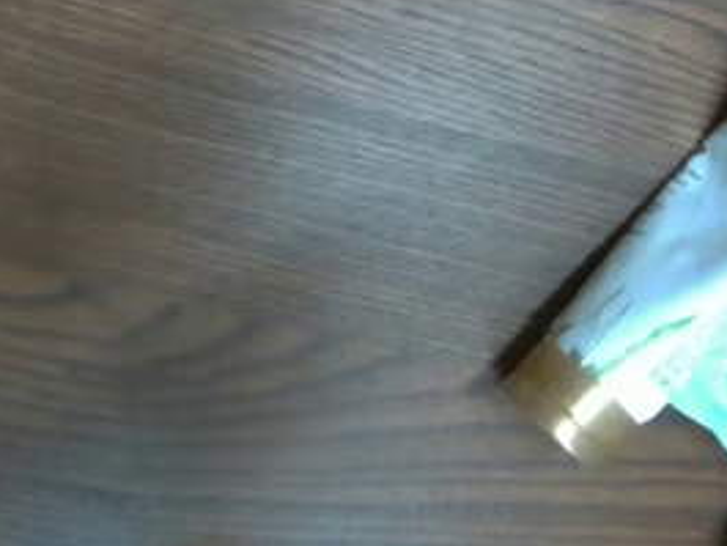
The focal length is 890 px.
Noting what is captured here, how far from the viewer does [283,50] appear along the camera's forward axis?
1.134 ft

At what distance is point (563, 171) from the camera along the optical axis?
0.364 meters

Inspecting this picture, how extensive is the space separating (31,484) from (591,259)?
0.243 meters

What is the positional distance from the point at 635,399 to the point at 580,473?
68mm

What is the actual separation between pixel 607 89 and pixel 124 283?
21.0 cm

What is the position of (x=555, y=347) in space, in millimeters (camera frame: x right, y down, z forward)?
(71, 27, 338)

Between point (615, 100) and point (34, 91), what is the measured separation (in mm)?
232

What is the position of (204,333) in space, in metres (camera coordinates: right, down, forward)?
(-0.064, 0.024, 0.357)

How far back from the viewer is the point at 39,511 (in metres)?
0.359

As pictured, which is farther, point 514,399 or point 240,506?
point 240,506

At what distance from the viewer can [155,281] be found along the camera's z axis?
1.155 feet

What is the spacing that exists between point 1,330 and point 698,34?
0.305 m

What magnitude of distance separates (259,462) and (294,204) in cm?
10.5

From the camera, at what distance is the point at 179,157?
347mm

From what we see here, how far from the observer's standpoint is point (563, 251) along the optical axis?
1.208ft

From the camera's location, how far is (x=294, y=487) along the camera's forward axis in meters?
0.369

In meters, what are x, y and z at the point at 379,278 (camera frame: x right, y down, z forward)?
(0.006, 0.002, 0.362)

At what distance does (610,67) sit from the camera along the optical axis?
361 mm

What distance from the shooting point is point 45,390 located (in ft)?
1.158
